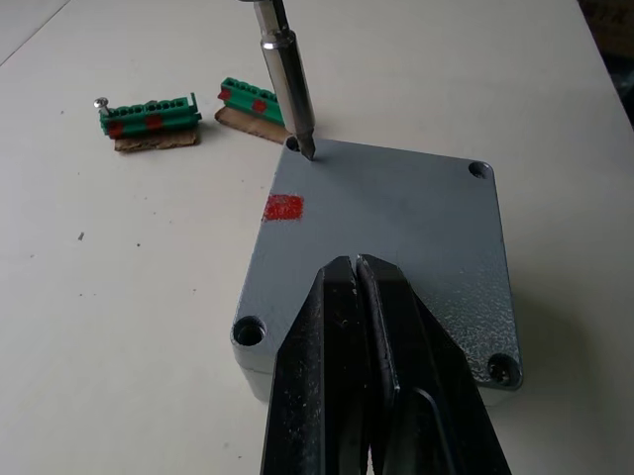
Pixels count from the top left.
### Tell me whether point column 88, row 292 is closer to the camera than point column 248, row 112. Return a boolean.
True

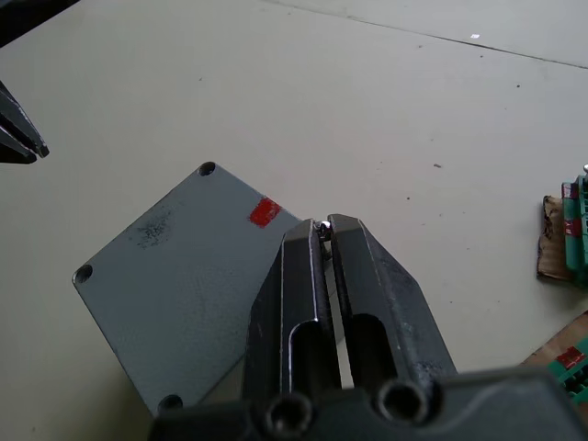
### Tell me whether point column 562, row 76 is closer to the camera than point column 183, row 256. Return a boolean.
False

